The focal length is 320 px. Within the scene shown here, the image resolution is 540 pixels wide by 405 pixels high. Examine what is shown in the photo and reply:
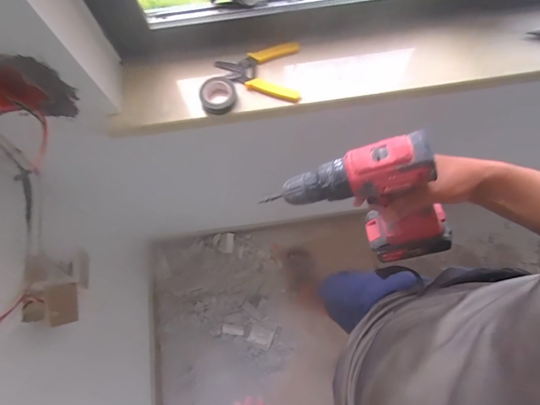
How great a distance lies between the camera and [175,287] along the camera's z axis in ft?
4.262

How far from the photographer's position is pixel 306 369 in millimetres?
1217

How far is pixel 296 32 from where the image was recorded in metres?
0.537

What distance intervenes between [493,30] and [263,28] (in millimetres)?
394

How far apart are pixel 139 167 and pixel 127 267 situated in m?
0.397

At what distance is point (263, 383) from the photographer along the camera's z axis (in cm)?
120.1

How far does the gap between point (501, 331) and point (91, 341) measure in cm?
125.1

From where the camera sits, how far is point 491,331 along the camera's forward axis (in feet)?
0.878

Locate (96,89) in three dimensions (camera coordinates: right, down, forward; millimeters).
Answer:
(-253, -165, 460)

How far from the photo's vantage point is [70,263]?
2.431 feet

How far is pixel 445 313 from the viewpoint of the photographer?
13.03 inches

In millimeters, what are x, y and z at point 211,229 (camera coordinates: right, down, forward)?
(-250, 117, 1359)

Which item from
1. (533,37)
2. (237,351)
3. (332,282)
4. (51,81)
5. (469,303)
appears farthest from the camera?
(237,351)

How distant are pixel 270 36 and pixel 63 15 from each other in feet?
0.997

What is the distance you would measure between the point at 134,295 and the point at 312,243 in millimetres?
740

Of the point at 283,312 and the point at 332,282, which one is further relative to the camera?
the point at 283,312

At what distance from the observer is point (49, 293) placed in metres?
0.661

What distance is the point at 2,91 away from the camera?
0.443 meters

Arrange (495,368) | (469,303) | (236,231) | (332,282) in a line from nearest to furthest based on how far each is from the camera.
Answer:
(495,368) → (469,303) → (332,282) → (236,231)

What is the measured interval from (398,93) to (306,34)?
188 millimetres

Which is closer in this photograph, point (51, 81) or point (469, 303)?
point (469, 303)

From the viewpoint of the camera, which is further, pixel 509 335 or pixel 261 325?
pixel 261 325

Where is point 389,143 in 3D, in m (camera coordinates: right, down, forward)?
(0.126, -0.062, 0.332)
